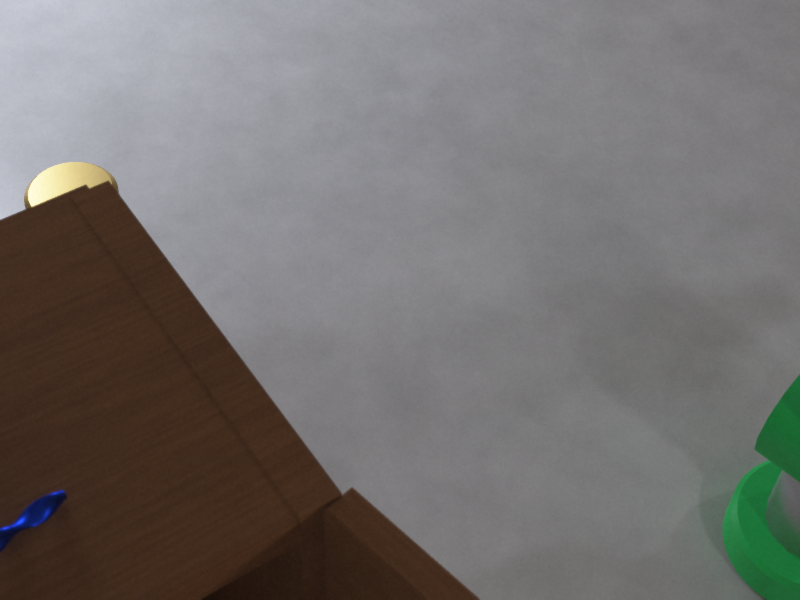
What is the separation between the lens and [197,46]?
1.31 metres

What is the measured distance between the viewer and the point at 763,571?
2.989 ft

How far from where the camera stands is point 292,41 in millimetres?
1322

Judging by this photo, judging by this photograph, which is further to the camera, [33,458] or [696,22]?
[696,22]

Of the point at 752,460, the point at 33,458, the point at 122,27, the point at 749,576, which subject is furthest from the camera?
the point at 122,27

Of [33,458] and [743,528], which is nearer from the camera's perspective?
[33,458]

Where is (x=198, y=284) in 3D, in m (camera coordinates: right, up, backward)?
(-0.174, 0.013, -1.108)

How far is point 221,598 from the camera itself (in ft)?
2.14

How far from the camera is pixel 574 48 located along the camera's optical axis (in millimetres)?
1329

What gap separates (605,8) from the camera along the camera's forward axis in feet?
4.51

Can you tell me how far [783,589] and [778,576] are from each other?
1.1 cm

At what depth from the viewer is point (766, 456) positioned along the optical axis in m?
0.86

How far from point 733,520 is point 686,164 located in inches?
16.07

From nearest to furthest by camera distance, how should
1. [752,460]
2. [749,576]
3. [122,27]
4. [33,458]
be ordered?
[33,458] → [749,576] → [752,460] → [122,27]

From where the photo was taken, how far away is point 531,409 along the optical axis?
1034 millimetres

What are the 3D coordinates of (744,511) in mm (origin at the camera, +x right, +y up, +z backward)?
(252, -154, -938)

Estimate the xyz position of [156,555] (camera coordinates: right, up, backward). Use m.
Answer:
(-0.083, -0.087, -0.439)

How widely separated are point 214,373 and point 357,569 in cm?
9.2

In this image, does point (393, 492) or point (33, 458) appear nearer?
point (33, 458)

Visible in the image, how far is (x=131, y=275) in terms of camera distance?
20.44 inches

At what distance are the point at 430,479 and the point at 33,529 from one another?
0.57m

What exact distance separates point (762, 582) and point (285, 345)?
0.42 meters
